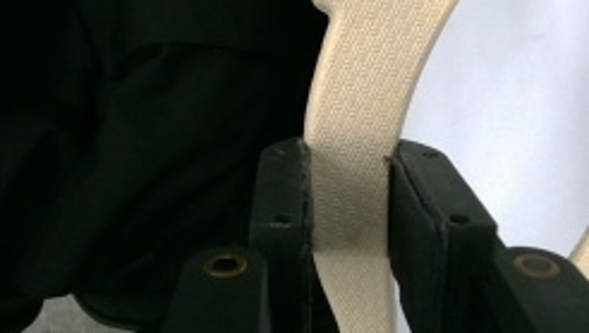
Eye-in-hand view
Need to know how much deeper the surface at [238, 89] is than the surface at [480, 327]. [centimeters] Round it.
20 cm
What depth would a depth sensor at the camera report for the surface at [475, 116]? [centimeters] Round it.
21 cm
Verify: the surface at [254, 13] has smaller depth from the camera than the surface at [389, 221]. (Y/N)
N
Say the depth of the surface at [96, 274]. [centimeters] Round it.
30 cm
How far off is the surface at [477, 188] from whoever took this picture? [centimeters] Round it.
21 cm
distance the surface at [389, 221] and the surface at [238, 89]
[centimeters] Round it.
20 cm
